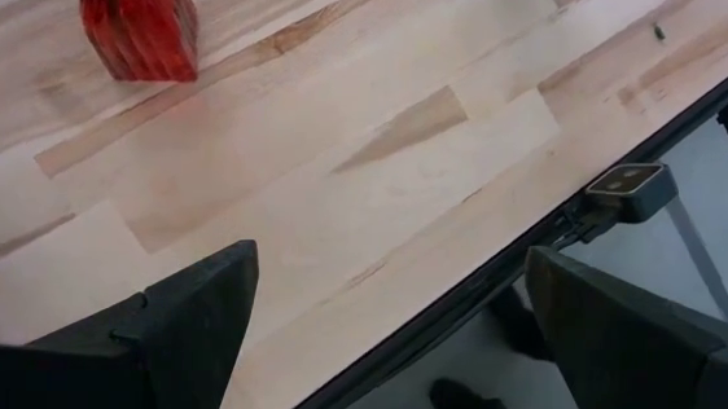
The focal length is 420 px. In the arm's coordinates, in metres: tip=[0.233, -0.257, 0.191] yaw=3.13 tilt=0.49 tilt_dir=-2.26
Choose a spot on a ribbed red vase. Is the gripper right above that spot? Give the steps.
Ribbed red vase: at (137, 13)
Spot straight below the gripper: (288, 227)
Offset right in the picture: about -0.084 m
Offset up in the picture: about 0.109 m
Picture right, in the arm's axes = (cos(yaw), sin(yaw)) = (cos(3.13), sin(3.13)) = (-1.000, 0.012)
Picture up, in the arm's axes = (-sin(yaw), cos(yaw)) = (-0.012, -1.000)
Move = offset right * picture right + offset up * picture up = -0.084 * (-1.000, 0.012) + 0.109 * (-0.012, -1.000) = (0.083, -0.110) m
New position = tip + move = (0.233, -0.257) + (0.083, -0.110) = (0.316, -0.367) m
Distance to move = sqrt(0.083^2 + (-0.110)^2) = 0.138 m
Lined up (within 0.02 m)? 0.138 >= 0.02, so no
